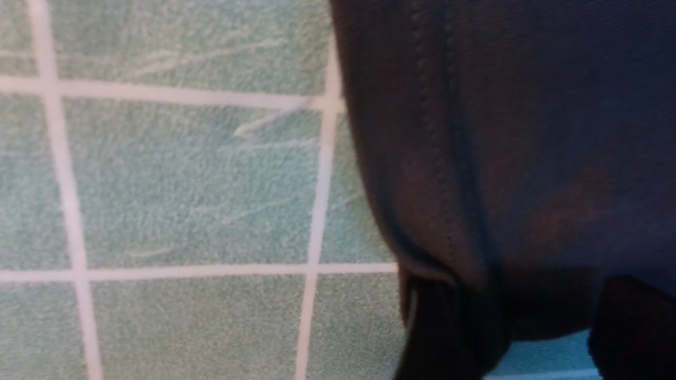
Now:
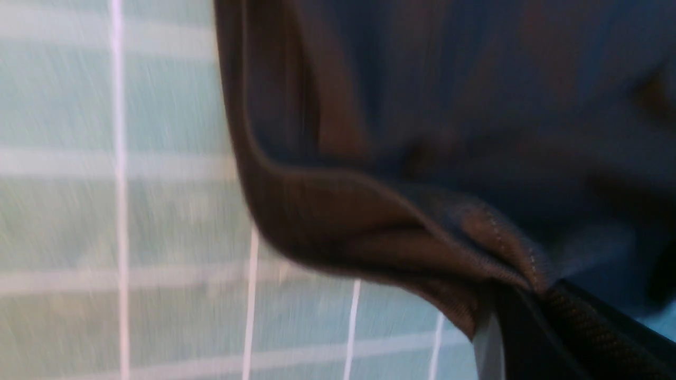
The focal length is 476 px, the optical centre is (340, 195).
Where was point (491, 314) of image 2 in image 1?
on the gripper
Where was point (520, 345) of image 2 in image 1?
on the gripper
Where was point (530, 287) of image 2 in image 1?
on the gripper
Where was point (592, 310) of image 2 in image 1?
on the gripper
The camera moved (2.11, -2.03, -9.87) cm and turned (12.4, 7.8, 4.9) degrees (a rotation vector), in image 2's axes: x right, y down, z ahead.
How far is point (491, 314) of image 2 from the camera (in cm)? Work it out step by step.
Same point in image 1: it moves with the camera, so can't triangulate
Estimated depth: about 10.9 cm
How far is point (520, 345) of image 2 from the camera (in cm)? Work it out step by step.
Same point in image 1: it moves with the camera, so can't triangulate
Estimated depth: about 8.6 cm
